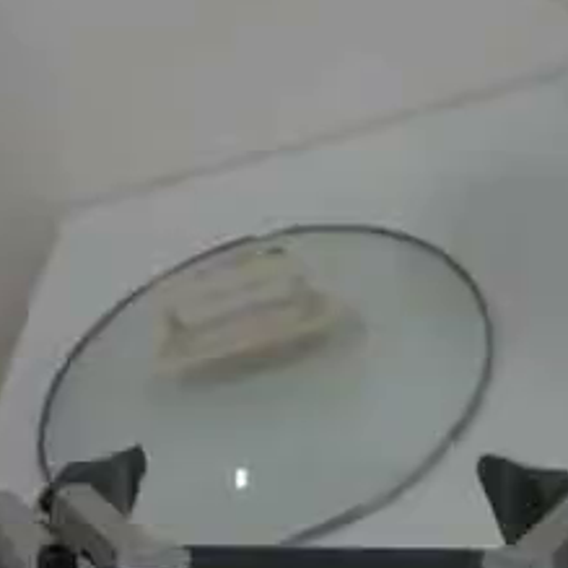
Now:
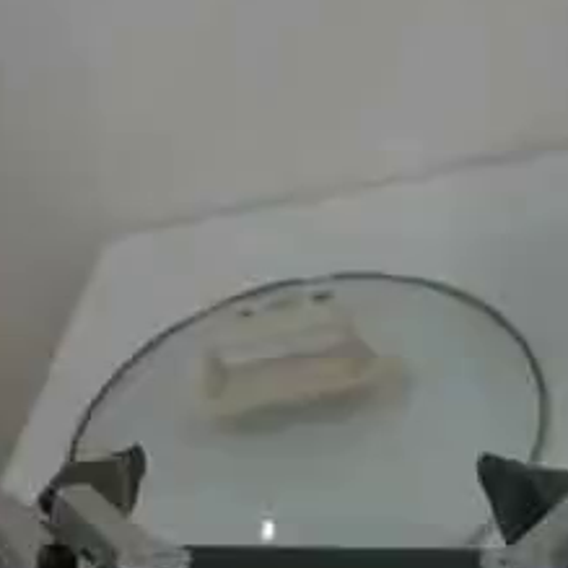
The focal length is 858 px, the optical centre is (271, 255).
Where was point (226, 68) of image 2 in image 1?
[167, 36]
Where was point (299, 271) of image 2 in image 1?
[252, 228]
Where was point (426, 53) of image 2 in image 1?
[362, 6]
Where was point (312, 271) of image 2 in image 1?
[265, 227]
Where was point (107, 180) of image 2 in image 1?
[59, 155]
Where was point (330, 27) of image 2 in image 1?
out of view
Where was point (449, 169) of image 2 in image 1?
[394, 120]
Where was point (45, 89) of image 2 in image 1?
out of view
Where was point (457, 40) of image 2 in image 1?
out of view
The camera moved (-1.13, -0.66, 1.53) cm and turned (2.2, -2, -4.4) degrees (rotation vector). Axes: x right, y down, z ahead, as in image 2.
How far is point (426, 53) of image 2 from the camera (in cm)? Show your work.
In image 1: (362, 6)
Lens distortion: small
With the camera's turn undone = (362, 6) rotated by (-2.2, 2, 4.4) degrees = (409, 49)
Disparity in x = 409 − 426 = -17 px
Pixels from centre = 409 − 271 = 138 px
Depth = (focal length × move right − pixels from centre × move ahead) ÷ disparity = (858 × (-1.13) − 138 × 1.53) ÷ (-17) = (-969.54 − 211.14) ÷ (-17) = -1180.68 ÷ (-17) = 69.5 cm
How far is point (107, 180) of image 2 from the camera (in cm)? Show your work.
In image 1: (59, 155)
Lens distortion: small
With the camera's turn undone = (59, 155) rotated by (-2.2, 2, 4.4) degrees = (98, 174)
Disparity in x = 98 − 107 = -9 px, too small to triangulate
Depth by eye ≈ 76.7 cm
